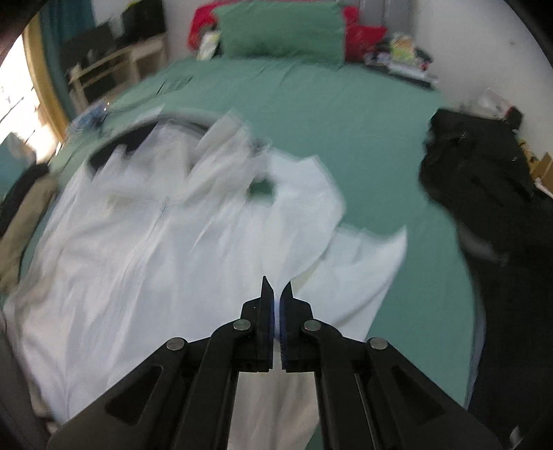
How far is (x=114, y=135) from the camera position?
0.743ft

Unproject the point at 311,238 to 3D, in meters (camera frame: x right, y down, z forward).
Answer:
(0.036, 0.008, 0.212)

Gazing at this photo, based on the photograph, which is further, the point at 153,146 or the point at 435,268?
the point at 153,146

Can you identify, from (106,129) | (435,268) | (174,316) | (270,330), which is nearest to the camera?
(270,330)

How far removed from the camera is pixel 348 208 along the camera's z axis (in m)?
0.256

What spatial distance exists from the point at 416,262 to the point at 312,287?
13.7cm

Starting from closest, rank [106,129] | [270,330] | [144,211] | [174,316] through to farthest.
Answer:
[270,330] → [174,316] → [144,211] → [106,129]

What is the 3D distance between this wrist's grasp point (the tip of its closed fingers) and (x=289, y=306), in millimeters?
33

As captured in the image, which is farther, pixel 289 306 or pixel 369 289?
pixel 369 289

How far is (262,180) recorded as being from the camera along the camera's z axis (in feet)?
0.906

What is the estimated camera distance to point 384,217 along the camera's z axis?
9.76 inches

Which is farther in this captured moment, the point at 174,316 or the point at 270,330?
the point at 174,316

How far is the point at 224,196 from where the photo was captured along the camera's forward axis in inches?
9.67

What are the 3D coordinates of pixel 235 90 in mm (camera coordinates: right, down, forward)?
(-111, -382, 487)

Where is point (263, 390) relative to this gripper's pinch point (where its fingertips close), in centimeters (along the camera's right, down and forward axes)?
(-1.2, 9.7, 1.0)

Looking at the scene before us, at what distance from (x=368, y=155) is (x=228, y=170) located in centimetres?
23.2

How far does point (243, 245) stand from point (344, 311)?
11.7cm

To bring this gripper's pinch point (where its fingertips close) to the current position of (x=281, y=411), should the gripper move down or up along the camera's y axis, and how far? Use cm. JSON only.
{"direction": "down", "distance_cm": 11.7}

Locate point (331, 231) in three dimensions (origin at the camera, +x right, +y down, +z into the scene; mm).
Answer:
(59, 2, 221)

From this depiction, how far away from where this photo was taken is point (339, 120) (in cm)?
38.2

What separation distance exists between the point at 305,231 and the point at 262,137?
0.211 m

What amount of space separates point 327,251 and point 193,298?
14.0 centimetres

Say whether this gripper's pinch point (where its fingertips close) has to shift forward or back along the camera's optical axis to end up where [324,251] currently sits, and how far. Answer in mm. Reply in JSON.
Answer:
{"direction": "forward", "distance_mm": 79}

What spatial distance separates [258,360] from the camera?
0.216 ft

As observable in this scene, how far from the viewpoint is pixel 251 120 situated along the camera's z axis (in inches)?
14.96

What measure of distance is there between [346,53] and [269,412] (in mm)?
1160

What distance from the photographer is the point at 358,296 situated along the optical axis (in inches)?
7.08
